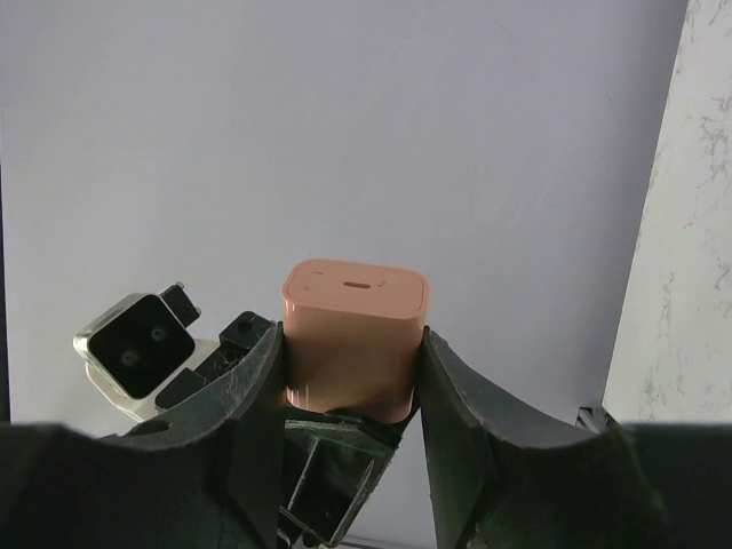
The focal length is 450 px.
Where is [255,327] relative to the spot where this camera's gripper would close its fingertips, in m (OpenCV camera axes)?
(-0.053, 0.006, 0.077)

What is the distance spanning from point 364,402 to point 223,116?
61.0 centimetres

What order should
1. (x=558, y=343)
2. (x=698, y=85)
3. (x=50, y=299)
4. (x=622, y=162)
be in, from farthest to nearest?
(x=50, y=299), (x=558, y=343), (x=622, y=162), (x=698, y=85)

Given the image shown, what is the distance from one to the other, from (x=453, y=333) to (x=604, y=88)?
1.281 ft

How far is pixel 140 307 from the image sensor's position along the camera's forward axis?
0.23m

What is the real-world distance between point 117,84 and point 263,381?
2.342 ft

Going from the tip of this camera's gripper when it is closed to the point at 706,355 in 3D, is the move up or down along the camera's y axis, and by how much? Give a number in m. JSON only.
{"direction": "down", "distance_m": 0.053}

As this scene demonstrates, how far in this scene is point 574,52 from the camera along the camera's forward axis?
1.915ft

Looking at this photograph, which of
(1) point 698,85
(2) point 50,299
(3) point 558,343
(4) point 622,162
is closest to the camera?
(1) point 698,85

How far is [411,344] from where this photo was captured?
12.5 centimetres

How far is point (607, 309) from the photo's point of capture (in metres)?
0.64

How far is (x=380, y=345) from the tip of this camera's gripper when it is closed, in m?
0.03

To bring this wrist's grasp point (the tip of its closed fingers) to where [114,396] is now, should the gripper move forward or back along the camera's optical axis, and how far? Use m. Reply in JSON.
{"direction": "forward", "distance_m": 0.078}

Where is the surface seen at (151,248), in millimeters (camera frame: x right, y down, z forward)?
(-328, -41, 689)

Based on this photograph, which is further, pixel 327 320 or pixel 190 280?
pixel 190 280

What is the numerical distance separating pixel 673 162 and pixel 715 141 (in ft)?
0.22

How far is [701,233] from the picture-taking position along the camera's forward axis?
0.44m

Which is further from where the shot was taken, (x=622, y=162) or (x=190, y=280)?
(x=190, y=280)

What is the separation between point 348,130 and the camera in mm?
630

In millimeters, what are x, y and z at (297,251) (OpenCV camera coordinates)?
(-98, -36, 667)

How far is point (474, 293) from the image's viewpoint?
65.3 cm

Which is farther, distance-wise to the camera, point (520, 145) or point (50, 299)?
point (50, 299)

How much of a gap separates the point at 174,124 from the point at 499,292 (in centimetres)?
53.4

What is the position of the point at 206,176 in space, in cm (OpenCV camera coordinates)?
(-23.3, -14.6, 66.1)

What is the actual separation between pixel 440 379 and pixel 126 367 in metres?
0.18

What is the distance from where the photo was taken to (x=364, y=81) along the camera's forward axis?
61.6cm

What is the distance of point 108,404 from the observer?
2.441ft
